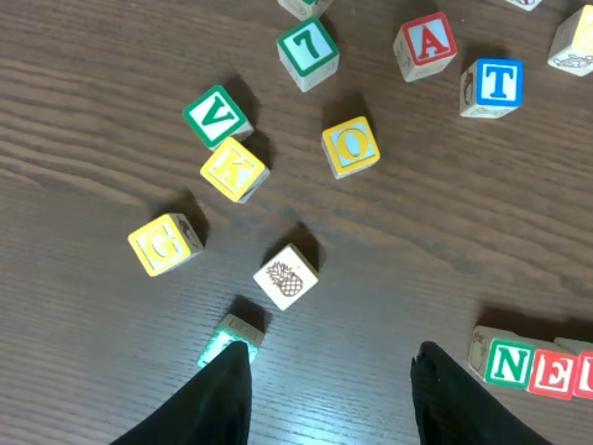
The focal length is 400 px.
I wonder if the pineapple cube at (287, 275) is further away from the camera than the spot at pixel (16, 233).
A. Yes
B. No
B
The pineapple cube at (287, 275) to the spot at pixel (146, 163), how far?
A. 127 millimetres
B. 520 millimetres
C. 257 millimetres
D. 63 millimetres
A
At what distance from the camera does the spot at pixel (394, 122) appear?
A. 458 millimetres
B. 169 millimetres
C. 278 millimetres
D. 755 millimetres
C
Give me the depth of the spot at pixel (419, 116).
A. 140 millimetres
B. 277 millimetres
B
